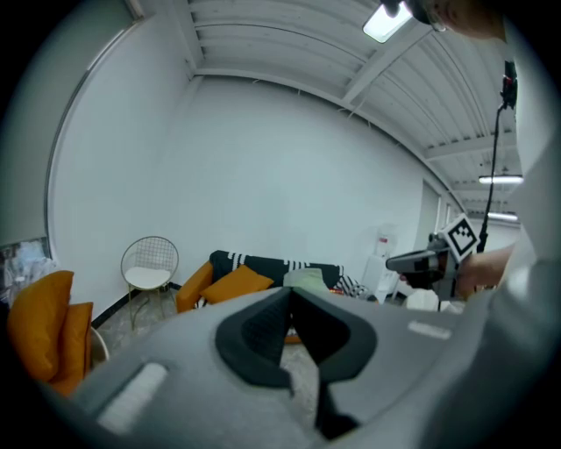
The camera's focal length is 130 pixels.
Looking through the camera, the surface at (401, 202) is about 1.87 meters away.
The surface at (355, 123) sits 1.58 meters from the camera.
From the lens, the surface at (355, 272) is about 1.88 meters away.
